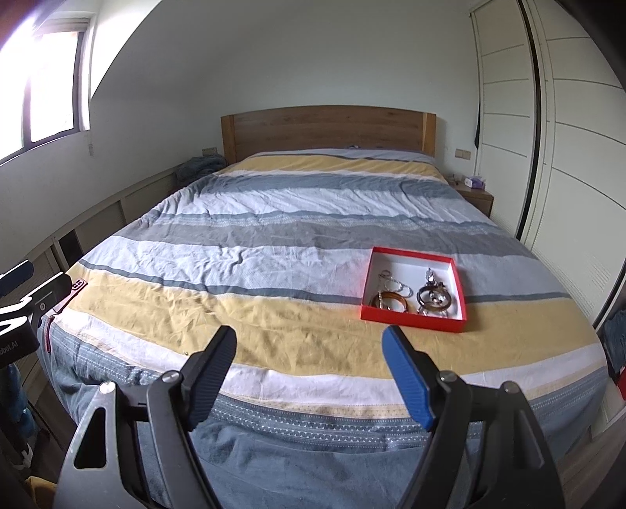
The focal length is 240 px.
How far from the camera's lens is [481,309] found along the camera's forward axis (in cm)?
40.9

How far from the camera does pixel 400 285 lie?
502 mm

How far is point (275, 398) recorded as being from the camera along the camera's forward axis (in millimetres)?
295

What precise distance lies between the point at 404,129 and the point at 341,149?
60.1 centimetres

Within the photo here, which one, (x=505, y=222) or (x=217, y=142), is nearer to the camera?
(x=505, y=222)

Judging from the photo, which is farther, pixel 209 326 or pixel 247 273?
pixel 247 273

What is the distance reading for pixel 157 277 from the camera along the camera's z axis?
54.4 cm

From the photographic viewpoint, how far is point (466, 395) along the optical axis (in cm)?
5.8

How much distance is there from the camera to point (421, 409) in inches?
2.52

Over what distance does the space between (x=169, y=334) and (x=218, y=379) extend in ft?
1.31

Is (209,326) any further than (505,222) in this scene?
No

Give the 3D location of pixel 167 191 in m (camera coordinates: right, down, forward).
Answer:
(-1.260, -0.641, 1.790)

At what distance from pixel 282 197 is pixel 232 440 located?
956mm

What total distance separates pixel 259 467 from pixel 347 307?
1.065ft

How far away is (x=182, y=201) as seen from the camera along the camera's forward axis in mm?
1085

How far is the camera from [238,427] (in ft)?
0.82

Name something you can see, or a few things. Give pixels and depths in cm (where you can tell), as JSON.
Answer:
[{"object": "striped duvet", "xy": [274, 235], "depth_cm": 71.1}, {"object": "red tray", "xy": [414, 317], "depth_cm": 38.7}, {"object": "dark beaded bracelet", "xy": [434, 300]}, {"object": "amber bangle", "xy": [391, 301]}]

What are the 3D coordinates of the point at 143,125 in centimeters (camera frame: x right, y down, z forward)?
(-130.9, -108.4, 131.9)
